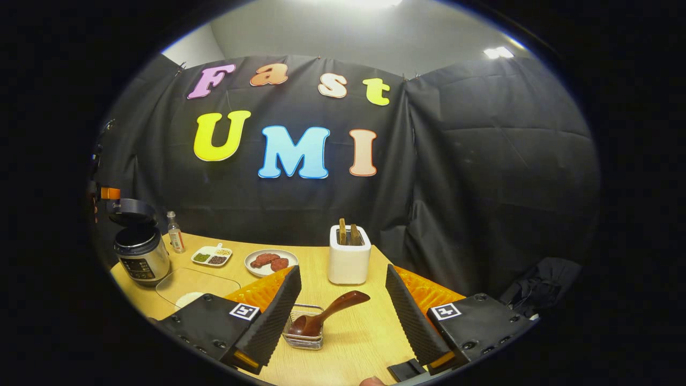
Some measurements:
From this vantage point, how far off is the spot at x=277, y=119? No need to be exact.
77cm.
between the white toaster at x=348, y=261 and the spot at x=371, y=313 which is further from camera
The white toaster at x=348, y=261, it's more distant.
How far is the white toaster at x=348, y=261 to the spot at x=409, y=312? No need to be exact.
I'd say 40cm.
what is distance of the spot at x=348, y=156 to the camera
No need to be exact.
90cm, roughly.
